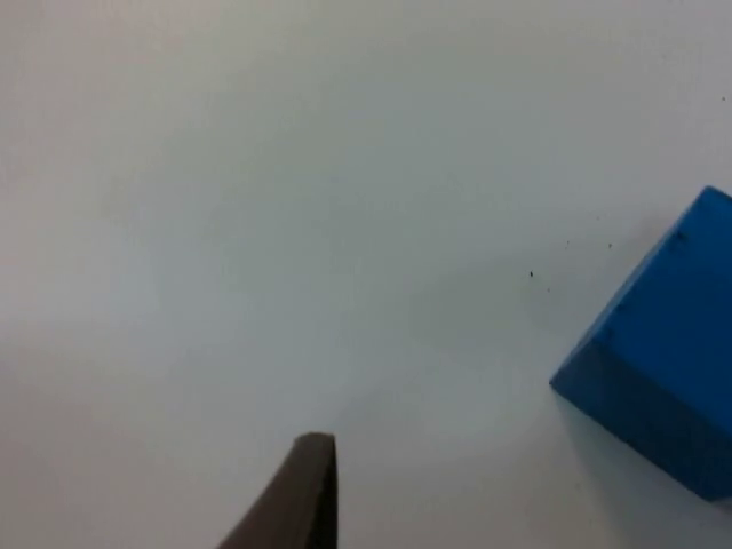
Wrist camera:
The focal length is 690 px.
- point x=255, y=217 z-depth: 22.3 centimeters
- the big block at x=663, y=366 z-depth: 14.8 centimeters
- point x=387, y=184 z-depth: 22.6 centimeters
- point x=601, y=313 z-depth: 20.3 centimeters
